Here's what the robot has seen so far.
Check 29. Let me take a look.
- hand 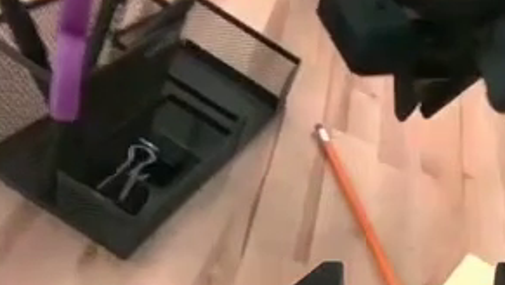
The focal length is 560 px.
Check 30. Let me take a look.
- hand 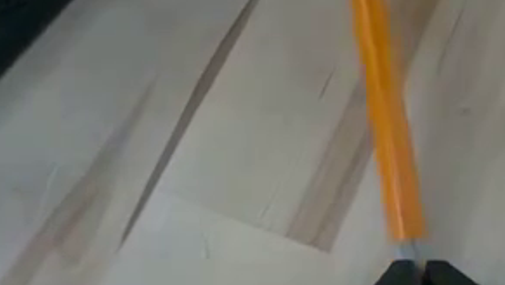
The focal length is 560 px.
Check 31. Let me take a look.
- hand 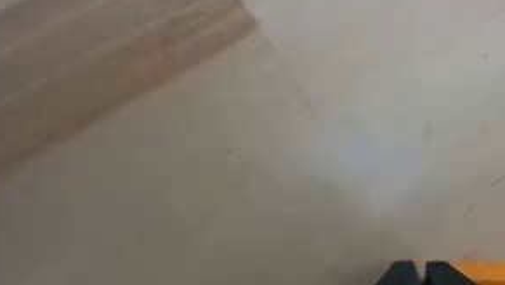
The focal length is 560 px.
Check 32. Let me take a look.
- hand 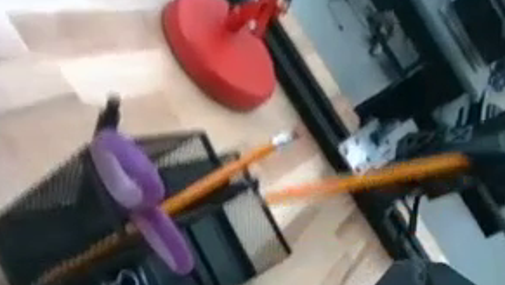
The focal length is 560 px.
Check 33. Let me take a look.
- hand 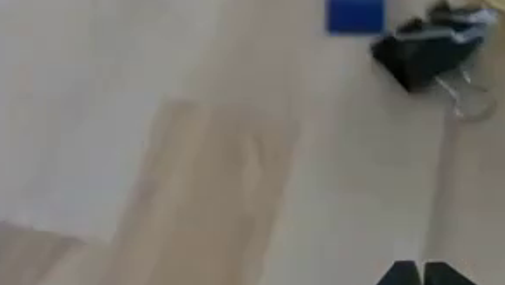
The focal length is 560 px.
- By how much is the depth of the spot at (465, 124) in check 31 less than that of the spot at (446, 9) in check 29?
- 0.22 m
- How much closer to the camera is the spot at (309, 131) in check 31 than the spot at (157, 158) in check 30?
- 0.02 m
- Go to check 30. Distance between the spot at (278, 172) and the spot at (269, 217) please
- Around 0.01 m
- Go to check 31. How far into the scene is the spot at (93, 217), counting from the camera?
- Around 0.09 m
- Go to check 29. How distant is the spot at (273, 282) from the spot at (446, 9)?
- Around 0.20 m
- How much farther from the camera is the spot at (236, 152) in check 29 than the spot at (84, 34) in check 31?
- 0.35 m
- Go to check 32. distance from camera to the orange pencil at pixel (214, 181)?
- Around 0.37 m
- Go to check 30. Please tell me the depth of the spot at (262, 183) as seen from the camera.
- Around 0.10 m
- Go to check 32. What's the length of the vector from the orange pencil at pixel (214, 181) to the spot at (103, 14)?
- Around 0.24 m
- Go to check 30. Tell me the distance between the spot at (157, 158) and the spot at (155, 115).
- Around 0.01 m
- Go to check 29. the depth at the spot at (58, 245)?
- Around 0.34 m
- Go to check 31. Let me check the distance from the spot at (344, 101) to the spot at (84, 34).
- Around 0.04 m
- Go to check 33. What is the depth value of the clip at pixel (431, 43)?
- Around 0.17 m
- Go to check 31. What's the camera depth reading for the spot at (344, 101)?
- Around 0.09 m
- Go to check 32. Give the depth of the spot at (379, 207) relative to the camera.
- Around 0.73 m
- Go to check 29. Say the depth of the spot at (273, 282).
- Around 0.36 m
